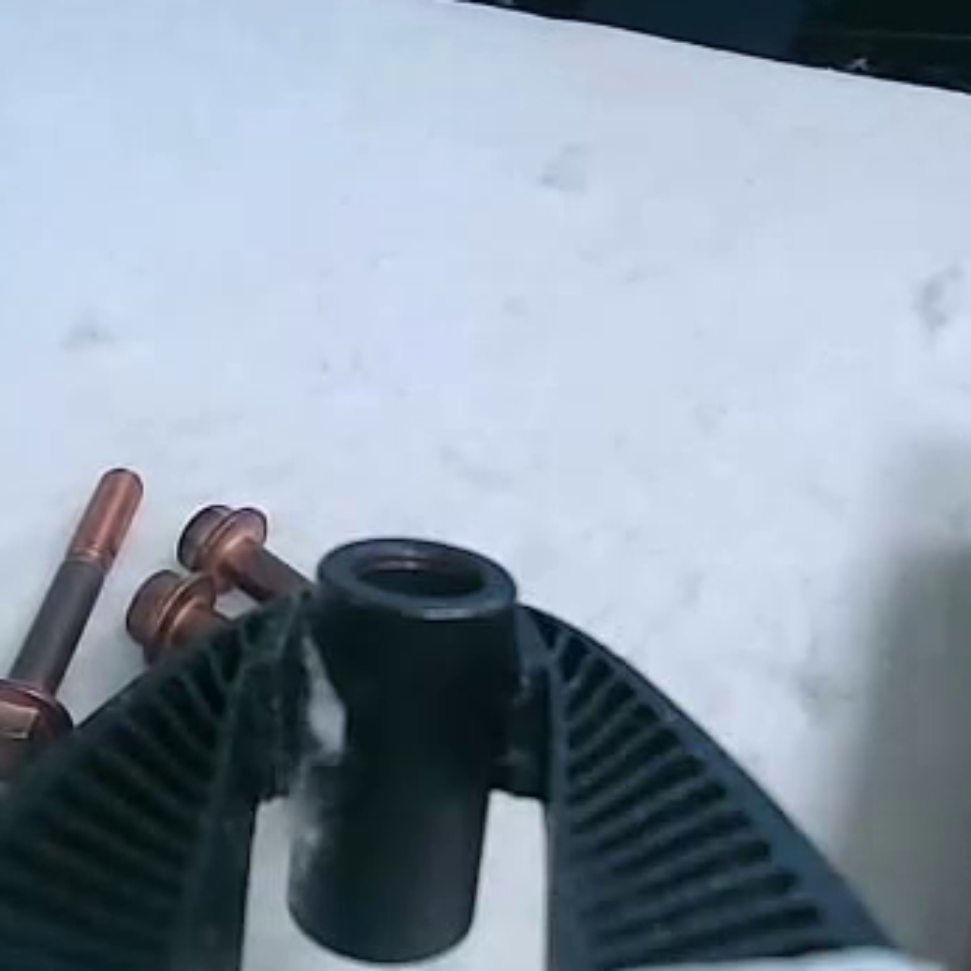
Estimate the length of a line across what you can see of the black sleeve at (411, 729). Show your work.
Real size ≈ 4.4 cm
Opposite edges: (394, 962), (425, 542)
Size in pixels = √((425 - 394)² + (962 - 542)²) = 421 px
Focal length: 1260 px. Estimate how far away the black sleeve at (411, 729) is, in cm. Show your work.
Distance from the camera = focal length · real size / size in pixels = 1260 · 4.4 / 421 = 13.2 cm
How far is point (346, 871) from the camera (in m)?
0.131
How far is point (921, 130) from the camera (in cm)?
39.9
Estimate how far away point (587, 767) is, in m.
0.108
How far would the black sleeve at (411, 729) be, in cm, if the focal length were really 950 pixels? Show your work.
Distance from the camera = focal length · real size / size in pixels = 950 · 4.4 / 421 = 9.9 cm
